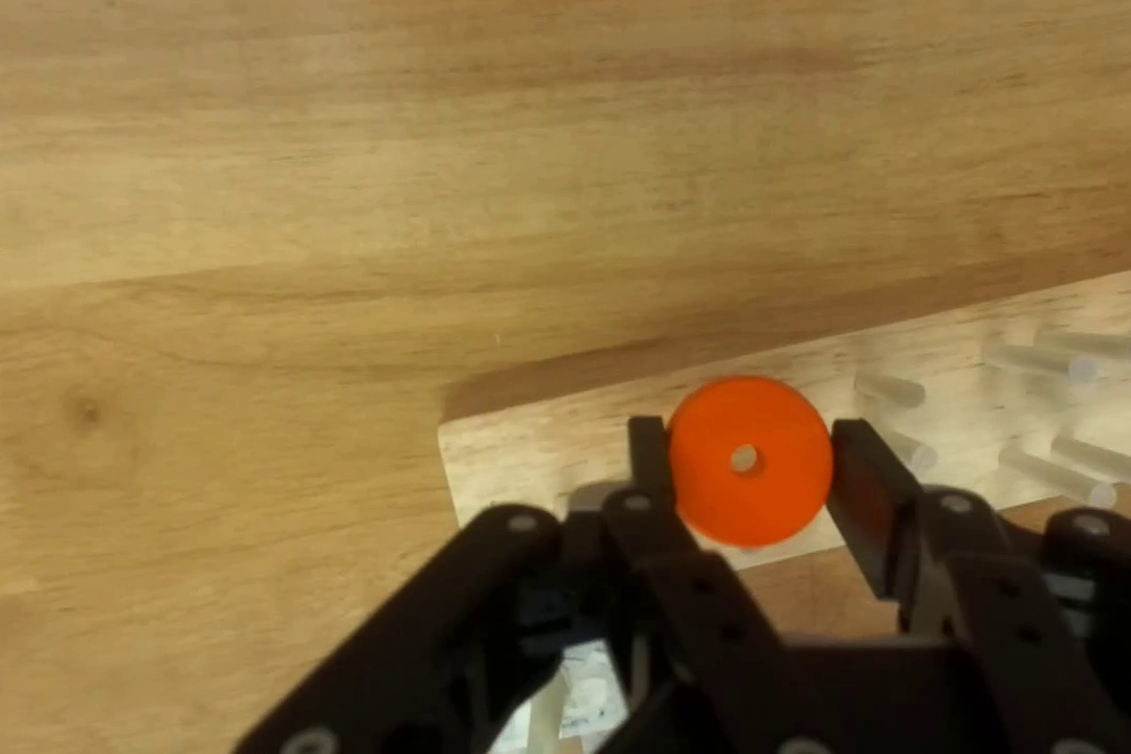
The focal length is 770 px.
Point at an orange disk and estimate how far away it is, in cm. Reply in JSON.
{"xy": [781, 467], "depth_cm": 16.5}
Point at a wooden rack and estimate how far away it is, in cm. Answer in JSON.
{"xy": [962, 408], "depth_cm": 19.5}
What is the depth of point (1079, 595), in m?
0.114
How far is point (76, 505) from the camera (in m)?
0.195
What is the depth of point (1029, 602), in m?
0.094
